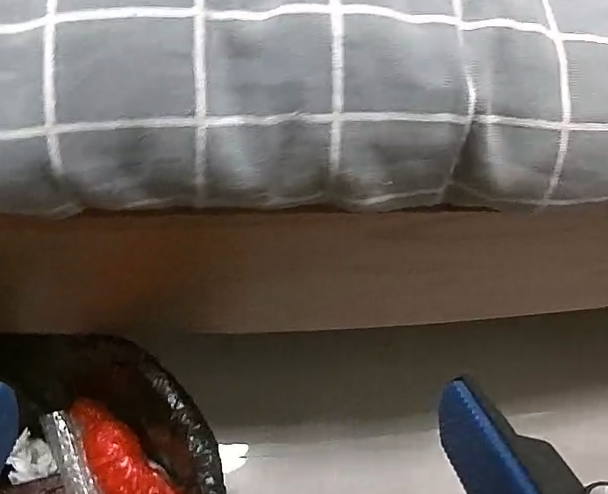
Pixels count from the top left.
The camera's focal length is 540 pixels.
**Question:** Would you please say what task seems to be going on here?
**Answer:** Possibly putting rubbish in a bin

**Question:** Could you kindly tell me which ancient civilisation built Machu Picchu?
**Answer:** The Inca

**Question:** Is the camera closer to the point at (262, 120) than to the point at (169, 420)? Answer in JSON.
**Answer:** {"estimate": true}

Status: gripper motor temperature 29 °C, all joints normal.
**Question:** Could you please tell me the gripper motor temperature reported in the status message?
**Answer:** 29 °C

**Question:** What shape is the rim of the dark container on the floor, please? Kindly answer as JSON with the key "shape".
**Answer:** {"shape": "round"}

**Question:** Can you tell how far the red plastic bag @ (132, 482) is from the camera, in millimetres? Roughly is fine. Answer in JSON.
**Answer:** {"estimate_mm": 399}

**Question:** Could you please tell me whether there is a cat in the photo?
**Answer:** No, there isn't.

